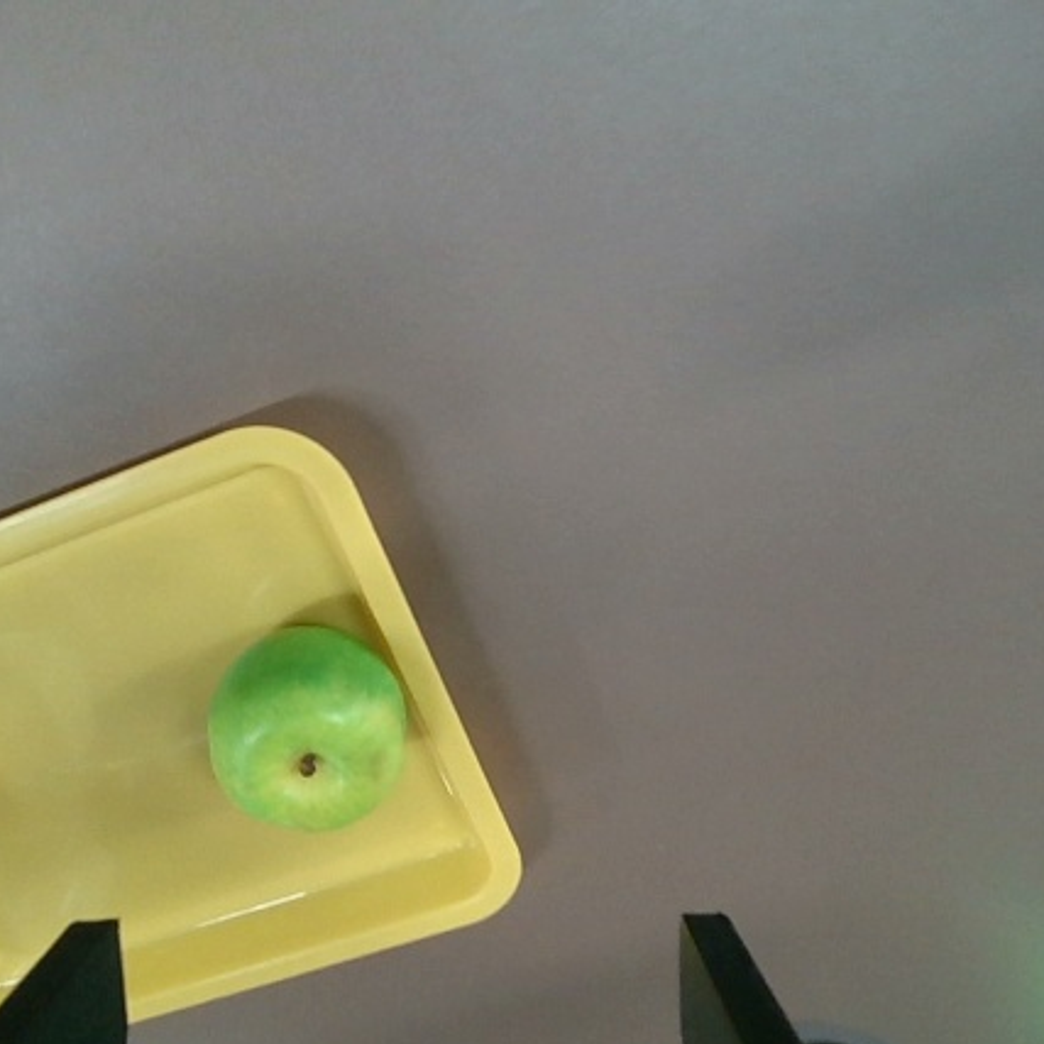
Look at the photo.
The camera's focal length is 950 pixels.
**Question:** Determine the physical width of the green apple at (309,707).
**Answer:** About 7.6 cm.

**Question:** Which is further off, the green apple at (309,707) or the yellow tray?
**Answer:** The yellow tray.

